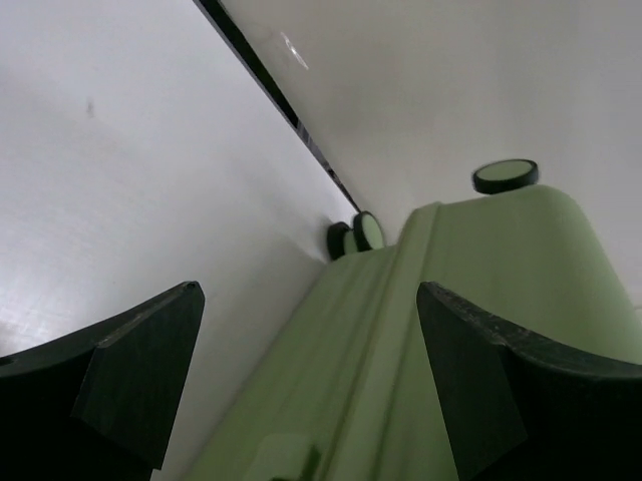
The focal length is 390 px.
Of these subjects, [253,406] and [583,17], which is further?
[583,17]

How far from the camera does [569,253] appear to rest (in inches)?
8.54

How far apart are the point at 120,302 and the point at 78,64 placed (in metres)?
0.130

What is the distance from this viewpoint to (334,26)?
0.356 meters

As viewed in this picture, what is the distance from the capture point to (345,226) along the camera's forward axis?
432 millimetres

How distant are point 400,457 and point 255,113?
30.1 cm

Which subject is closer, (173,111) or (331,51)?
(173,111)

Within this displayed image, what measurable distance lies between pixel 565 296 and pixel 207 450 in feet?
0.710

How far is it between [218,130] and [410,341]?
214 millimetres

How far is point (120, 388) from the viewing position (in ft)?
0.297

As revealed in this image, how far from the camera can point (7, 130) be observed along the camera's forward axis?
0.173 m

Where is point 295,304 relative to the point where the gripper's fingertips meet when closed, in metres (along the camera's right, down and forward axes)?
(-0.020, 0.036, 0.204)

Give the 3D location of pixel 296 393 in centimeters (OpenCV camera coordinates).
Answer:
(-1.6, 8.8, 23.3)

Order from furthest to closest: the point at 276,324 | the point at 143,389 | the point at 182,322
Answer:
the point at 276,324 > the point at 182,322 > the point at 143,389

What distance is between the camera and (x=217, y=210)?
28.6 centimetres

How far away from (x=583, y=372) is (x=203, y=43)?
0.334m

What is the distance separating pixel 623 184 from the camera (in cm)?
53.8

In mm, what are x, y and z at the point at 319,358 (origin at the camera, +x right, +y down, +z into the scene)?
(-3, 72, 250)

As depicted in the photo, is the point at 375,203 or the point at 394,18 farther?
the point at 375,203

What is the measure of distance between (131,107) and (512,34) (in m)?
0.334

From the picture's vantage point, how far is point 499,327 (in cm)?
9.6

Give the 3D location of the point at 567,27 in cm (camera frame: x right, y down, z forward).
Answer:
(22.1, -19.8, 35.2)

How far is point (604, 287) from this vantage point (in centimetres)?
19.5

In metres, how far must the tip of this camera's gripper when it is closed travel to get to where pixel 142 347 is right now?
0.064

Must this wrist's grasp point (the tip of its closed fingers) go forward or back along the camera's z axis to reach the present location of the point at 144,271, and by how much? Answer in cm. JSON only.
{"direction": "forward", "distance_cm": 7.3}

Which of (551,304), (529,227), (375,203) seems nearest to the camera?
(551,304)

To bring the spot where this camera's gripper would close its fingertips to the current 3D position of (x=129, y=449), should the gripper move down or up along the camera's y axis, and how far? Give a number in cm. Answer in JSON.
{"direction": "down", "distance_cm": 3.3}
